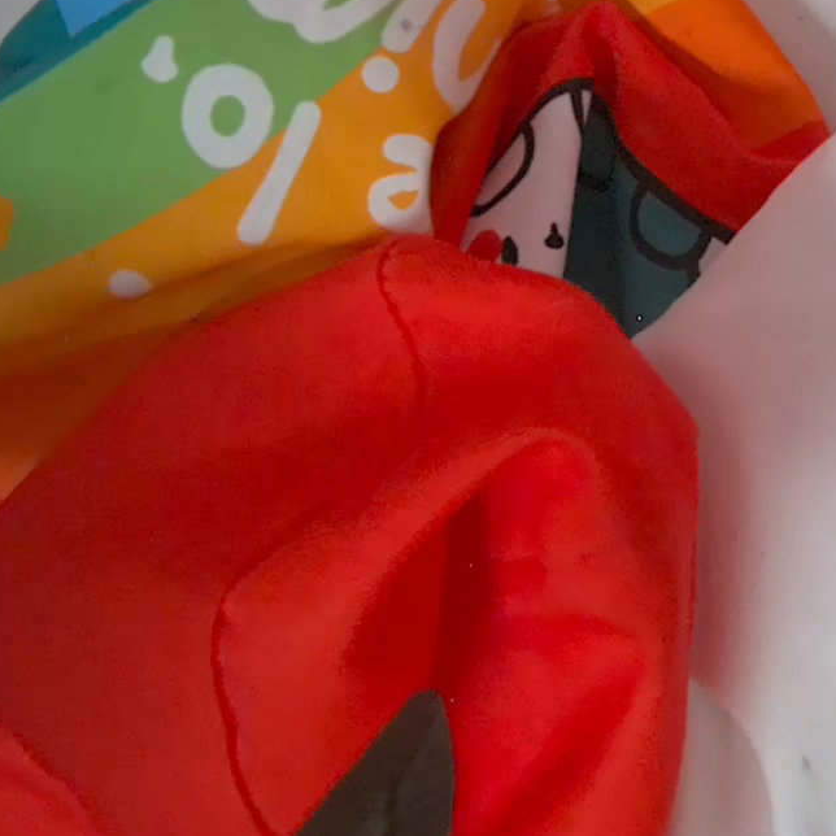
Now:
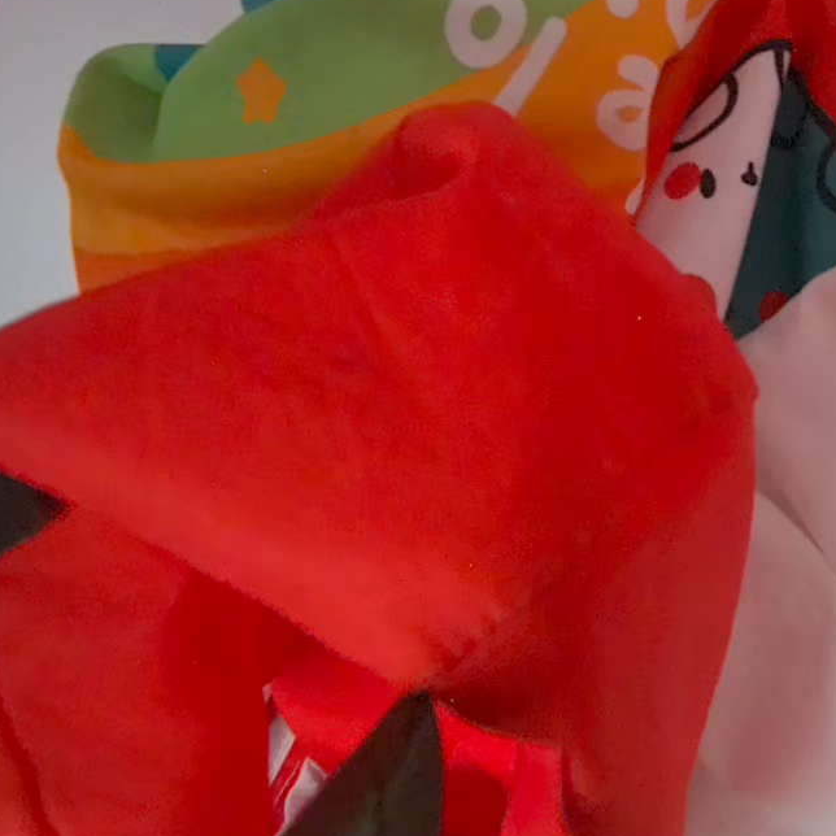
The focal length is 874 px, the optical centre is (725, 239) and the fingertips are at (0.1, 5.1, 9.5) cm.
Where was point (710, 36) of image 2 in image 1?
[499, 86]
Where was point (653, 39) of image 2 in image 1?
[421, 111]
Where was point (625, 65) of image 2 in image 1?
[391, 146]
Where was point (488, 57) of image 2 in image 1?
[236, 155]
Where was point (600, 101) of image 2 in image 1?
[369, 190]
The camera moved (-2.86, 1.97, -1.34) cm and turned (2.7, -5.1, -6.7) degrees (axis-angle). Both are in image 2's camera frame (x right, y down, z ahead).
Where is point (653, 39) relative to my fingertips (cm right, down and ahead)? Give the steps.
Same point in image 1: (421, 111)
Lens distortion: small
Without the rotation = (421, 111) rotated by (-2.7, 5.1, 6.7) degrees = (521, 127)
Disparity in x = 521 - 653 = -132 px
Pixels from centre = 521 - 725 = -204 px
Depth = (focal length · move right - pixels from centre · move ahead) / disparity = (874 · (-2.86) - (-204) · (-1.34)) / (-132) = (-2499.64 - 273.36) / (-132) = -2773 / (-132) = 21.0 cm
Right of the camera ≈ -1.7 cm
Down from the camera ≈ -4.5 cm
Offset = (right, down, depth) - fingertips = (-1.7, -4.5, 21.0) - (0.1, 5.1, 9.5) = (-1.8, -9.6, 11.5) cm
Is that point where the fingertips would close? no
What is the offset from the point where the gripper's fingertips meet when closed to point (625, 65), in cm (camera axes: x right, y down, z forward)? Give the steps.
Same point in image 1: (391, 146)
Lens distortion: small
Without the rotation = (391, 146) rotated by (-2.7, 5.1, 6.7) degrees = (489, 157)
Disparity in x = 489 - 625 = -136 px
Pixels from centre = 489 - 725 = -236 px
Depth = (focal length · move right - pixels from centre · move ahead) / disparity = (874 · (-2.86) - (-236) · (-1.34)) / (-136) = (-2499.64 - 316.24) / (-136) = -2815.88 / (-136) = 20.7 cm
Right of the camera ≈ -2.4 cm
Down from the camera ≈ -3.8 cm
Offset = (right, down, depth) - fingertips = (-2.4, -3.8, 20.7) - (0.1, 5.1, 9.5) = (-2.5, -8.9, 11.2) cm
Is that point where the fingertips would close? no
